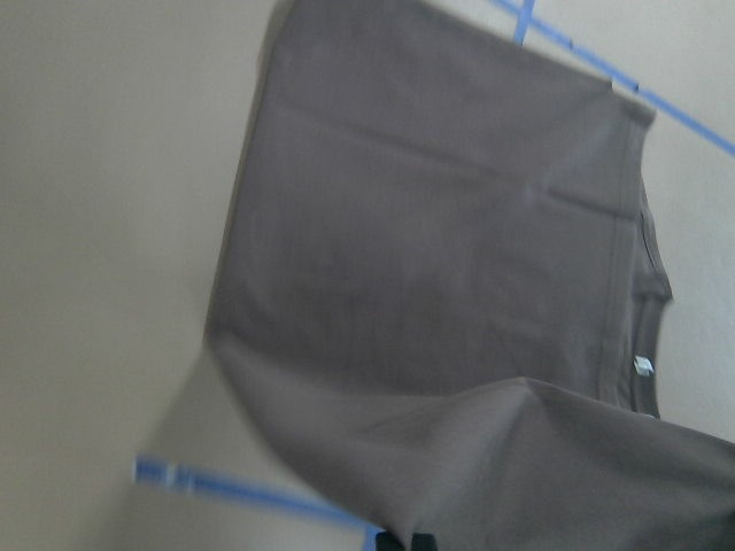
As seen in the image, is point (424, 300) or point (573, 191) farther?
point (573, 191)

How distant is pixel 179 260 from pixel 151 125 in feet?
0.28

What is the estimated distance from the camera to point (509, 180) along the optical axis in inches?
16.33

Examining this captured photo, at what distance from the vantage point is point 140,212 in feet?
1.05

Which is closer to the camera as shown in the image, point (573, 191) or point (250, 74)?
point (250, 74)

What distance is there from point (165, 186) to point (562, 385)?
1.055 ft

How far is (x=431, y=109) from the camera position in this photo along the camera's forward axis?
39.5cm

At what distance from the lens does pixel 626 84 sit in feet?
1.53

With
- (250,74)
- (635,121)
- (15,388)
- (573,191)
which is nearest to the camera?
(15,388)

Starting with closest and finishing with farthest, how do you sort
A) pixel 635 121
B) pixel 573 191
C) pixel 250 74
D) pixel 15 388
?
1. pixel 15 388
2. pixel 250 74
3. pixel 573 191
4. pixel 635 121

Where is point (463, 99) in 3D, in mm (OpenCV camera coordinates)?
(72, -136, 405)

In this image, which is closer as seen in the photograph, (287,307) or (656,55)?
(287,307)

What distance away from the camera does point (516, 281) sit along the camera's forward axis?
410mm

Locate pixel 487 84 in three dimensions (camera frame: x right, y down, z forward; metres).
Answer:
(0.092, -0.151, 0.414)

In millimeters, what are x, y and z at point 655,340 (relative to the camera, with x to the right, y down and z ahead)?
(244, 53, 454)

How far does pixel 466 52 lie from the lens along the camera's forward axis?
0.41m

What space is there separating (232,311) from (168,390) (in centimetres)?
6.0

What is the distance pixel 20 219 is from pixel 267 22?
19.7cm

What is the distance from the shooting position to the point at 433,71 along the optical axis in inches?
15.65

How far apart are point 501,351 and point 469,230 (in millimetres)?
94

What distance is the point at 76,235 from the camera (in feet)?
1.01

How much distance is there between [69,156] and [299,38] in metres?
0.17

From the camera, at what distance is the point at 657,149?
47.4cm
